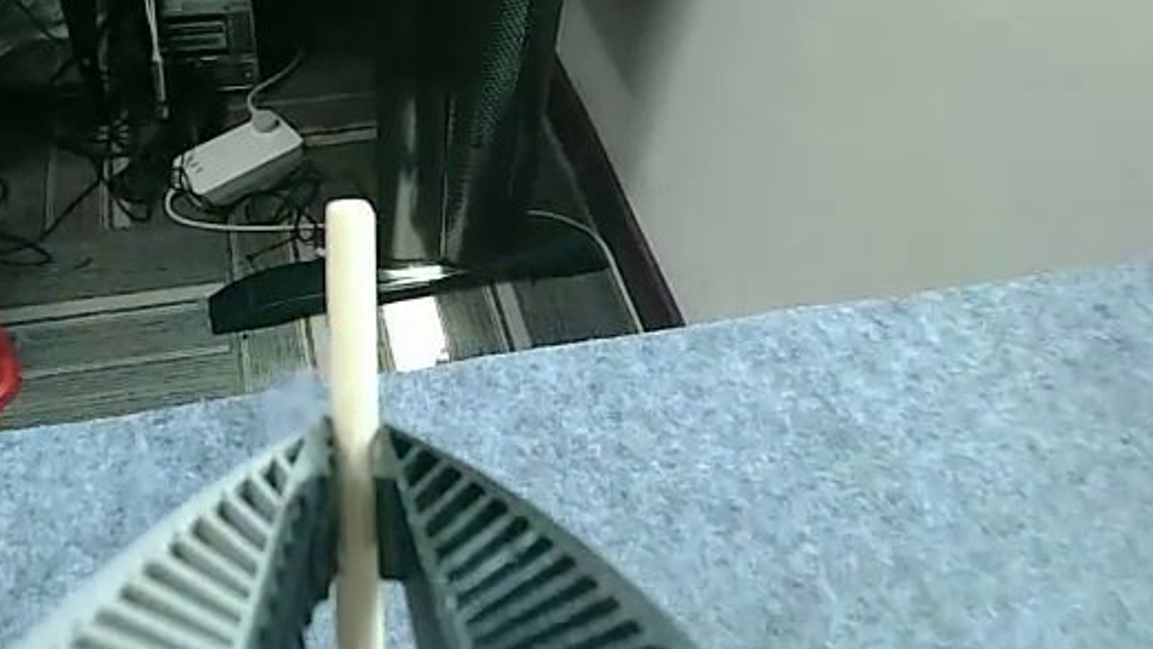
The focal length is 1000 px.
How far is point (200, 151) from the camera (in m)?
1.30
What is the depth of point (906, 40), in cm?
75.6
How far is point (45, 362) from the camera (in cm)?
112.7
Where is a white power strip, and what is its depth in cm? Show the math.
Pixel: (237, 162)
Opposite edges: (191, 190), (294, 129)
Span in the image = √((294 − 191)² + (190 − 129)²) = 120 px
Physical span ≈ 16.0 cm
Depth = focal length × physical span / span in the image = 1000 × 16.0 / 120 = 133.3 cm
